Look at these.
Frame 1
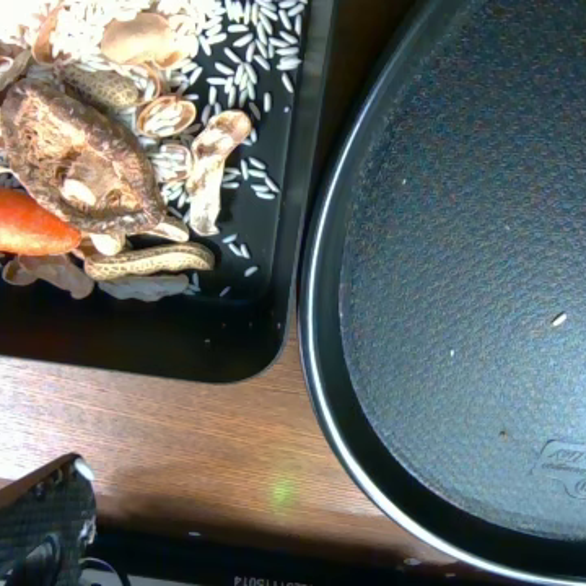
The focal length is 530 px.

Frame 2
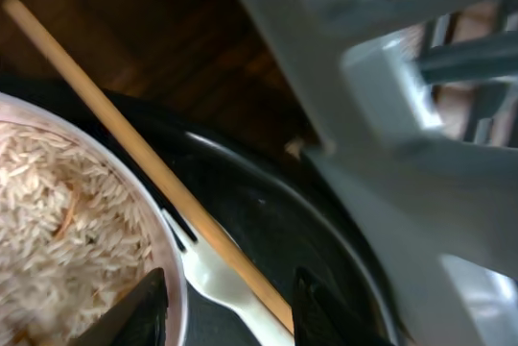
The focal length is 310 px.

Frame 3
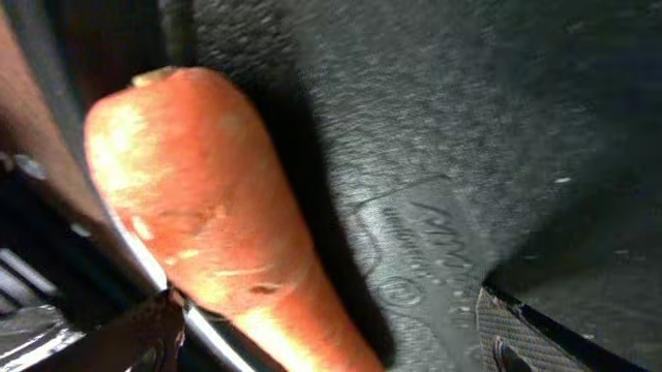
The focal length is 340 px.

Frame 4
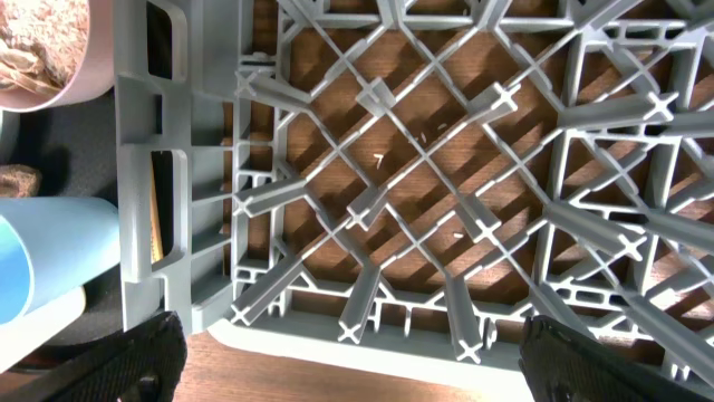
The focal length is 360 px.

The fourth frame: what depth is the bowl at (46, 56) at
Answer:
~23.7 centimetres
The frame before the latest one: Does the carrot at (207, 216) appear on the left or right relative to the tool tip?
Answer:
Left
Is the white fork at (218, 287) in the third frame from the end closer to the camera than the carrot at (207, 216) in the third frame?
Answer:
No
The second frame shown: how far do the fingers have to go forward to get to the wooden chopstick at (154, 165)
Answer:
~3.0 centimetres
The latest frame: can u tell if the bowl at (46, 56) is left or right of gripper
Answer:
Left
